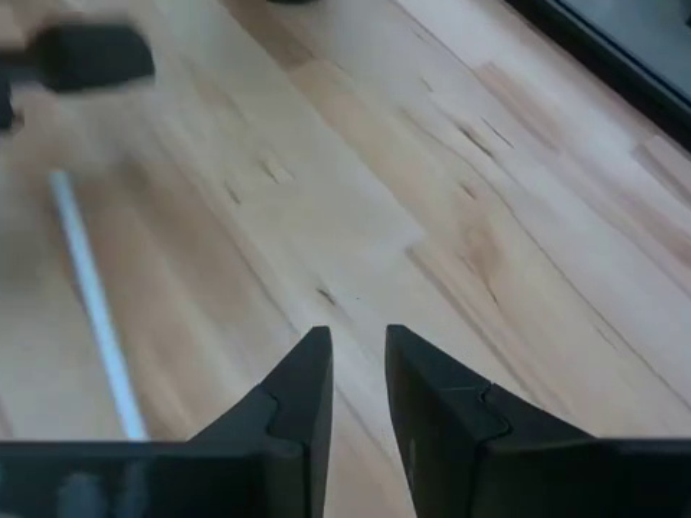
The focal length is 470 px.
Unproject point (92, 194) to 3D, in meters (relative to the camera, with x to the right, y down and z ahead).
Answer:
(-0.134, -0.034, 0.239)

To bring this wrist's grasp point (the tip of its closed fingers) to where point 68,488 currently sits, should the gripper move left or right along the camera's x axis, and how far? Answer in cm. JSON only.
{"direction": "left", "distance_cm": 2.4}

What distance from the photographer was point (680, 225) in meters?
0.321

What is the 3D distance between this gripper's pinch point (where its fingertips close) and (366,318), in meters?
0.130

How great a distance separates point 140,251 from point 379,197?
13.7cm

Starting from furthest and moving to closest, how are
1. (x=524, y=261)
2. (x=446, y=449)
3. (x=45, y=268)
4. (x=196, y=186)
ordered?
1. (x=524, y=261)
2. (x=196, y=186)
3. (x=45, y=268)
4. (x=446, y=449)

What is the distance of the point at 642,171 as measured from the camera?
0.340m

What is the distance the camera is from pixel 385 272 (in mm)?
255

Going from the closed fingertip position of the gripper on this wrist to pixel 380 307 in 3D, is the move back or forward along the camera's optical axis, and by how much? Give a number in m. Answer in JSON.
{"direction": "forward", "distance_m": 0.134}

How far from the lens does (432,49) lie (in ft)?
1.180

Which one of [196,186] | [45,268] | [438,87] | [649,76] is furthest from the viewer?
[649,76]

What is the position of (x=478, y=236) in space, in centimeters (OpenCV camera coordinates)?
(7.8, -1.3, 28.1)

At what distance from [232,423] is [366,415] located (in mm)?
164

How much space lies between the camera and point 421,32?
0.367m

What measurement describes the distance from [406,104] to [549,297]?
15.6 cm

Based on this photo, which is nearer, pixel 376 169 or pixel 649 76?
pixel 376 169

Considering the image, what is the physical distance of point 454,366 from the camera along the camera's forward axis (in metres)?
0.083

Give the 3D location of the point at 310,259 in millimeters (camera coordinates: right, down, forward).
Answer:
(-19, 0, 248)

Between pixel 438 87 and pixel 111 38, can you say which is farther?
pixel 438 87

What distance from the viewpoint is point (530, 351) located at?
0.821 feet

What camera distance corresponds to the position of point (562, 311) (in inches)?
10.52

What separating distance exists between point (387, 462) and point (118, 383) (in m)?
0.123

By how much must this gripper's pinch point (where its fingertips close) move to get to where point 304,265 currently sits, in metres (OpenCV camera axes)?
(-0.025, -0.016, 0.136)

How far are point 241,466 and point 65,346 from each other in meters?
0.204

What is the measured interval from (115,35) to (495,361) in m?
0.234

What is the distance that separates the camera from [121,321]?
210 millimetres

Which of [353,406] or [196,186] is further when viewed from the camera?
[196,186]
